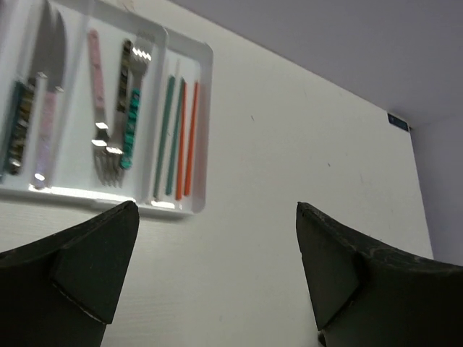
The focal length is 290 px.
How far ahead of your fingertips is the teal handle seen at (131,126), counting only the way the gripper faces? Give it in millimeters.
194 millimeters

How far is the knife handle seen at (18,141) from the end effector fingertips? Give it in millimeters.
278 millimeters

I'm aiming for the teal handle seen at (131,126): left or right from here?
left

